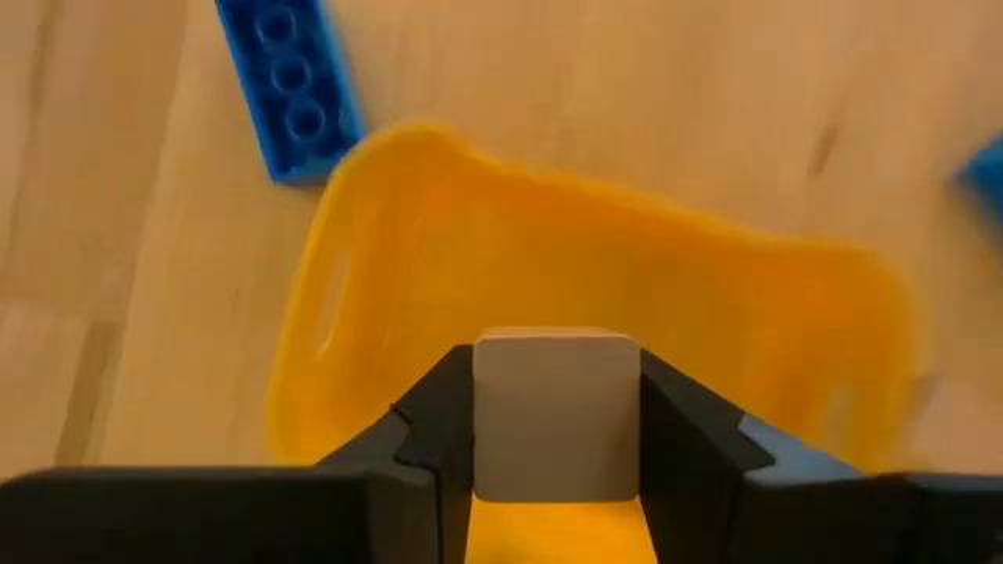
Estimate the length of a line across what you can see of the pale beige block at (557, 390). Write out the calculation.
Actual span ≈ 3.0 cm
Edges: (557, 329), (557, 502)
Span in pixels = 502 − 329 = 173 px
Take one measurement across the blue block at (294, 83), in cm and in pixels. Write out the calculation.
Actual span ≈ 3.3 cm
Edges: (246, 99), (345, 68)
Span in pixels = √((345 − 246)² + (99 − 68)²) = 104 px
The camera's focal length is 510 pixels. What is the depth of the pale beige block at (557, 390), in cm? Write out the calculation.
Depth = focal length × actual span / span in pixels = 510 × 3.0 / 173 = 8.8 cm
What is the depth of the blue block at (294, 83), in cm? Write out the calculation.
Depth = focal length × actual span / span in pixels = 510 × 3.3 / 104 = 16.2 cm
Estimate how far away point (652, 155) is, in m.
0.19
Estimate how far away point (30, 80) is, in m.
0.18
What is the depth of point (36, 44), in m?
0.18
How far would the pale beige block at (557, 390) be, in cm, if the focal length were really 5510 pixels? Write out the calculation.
Depth = focal length × actual span / span in pixels = 5510 × 3.0 / 173 = 95.5 cm
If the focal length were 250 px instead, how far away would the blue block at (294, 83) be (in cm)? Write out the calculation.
Depth = focal length × actual span / span in pixels = 250 × 3.3 / 104 = 7.9 cm
